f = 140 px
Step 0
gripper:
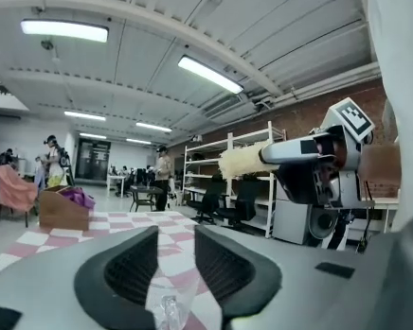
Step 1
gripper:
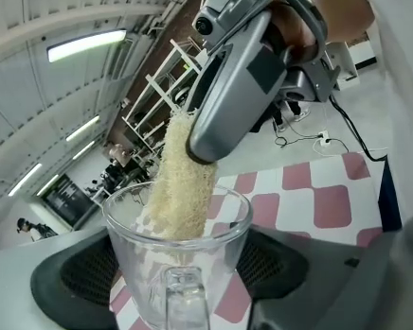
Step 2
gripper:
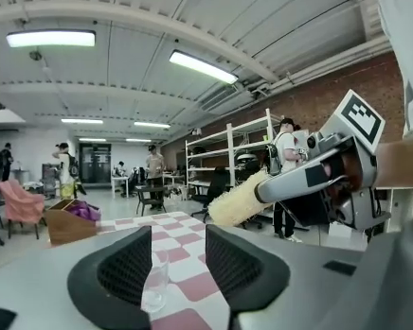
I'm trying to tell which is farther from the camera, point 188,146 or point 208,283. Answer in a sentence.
As for point 188,146 and point 208,283, the farther away is point 188,146.
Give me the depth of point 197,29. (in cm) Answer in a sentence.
The z-distance from the camera to point 197,29 is 148 cm.
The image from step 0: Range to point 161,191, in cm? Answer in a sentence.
The camera depth at point 161,191 is 286 cm.
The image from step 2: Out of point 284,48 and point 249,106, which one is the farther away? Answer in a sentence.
Seen from the camera, of point 284,48 and point 249,106 the further one is point 249,106.
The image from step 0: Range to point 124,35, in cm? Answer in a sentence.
Point 124,35 sits 137 cm from the camera.
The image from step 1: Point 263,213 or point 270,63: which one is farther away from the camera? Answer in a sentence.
From the camera's viewpoint, the farther of point 263,213 and point 270,63 is point 263,213.
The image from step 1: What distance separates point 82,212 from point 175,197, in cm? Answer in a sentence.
Measured point to point, point 82,212 and point 175,197 are 687 cm apart.
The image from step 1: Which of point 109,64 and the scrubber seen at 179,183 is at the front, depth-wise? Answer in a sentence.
For point 109,64 versus the scrubber seen at 179,183, closer to the camera is the scrubber seen at 179,183.
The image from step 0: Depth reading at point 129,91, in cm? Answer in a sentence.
Point 129,91 has a depth from the camera of 270 cm.
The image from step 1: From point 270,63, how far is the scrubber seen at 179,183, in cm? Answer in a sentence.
Between point 270,63 and the scrubber seen at 179,183, the distance is 9 cm.
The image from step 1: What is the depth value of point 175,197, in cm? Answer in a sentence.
Point 175,197 lies at roughly 8 cm from the camera.
